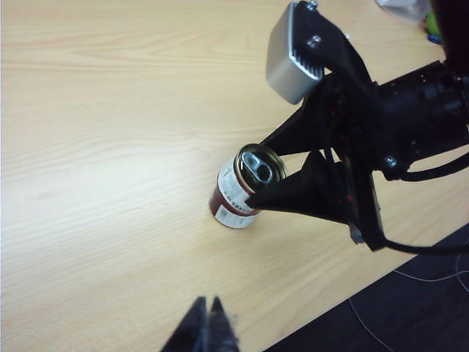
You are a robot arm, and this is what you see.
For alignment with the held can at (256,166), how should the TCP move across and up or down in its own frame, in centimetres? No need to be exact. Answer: Shift 2 cm right and 6 cm down.
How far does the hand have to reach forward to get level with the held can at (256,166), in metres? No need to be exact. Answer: Roughly 0.20 m ahead of the tips.
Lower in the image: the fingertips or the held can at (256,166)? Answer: In the image, the fingertips appear lower than the held can at (256,166).
